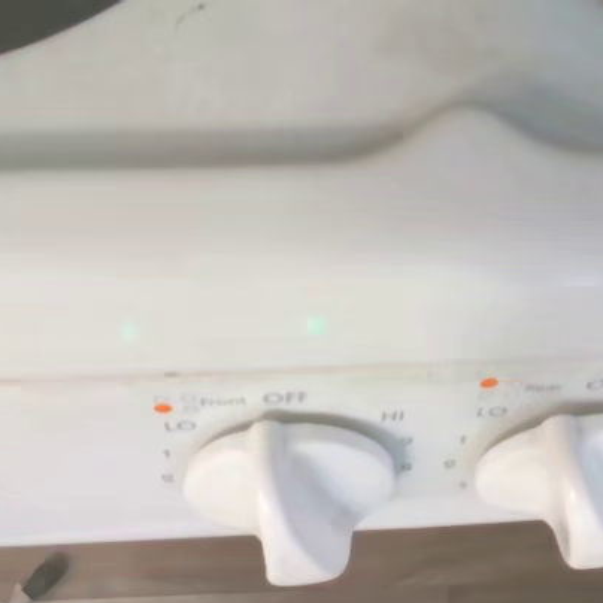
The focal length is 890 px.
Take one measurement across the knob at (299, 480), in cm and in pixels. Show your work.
Real size ≈ 3.4 cm
Edge pixels: (250, 532), (348, 430)
Size in pixels = √((348 - 250)² + (532 - 430)²) = 141 px
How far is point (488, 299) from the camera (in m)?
0.17
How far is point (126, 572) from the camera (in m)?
1.08
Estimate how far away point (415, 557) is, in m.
1.10
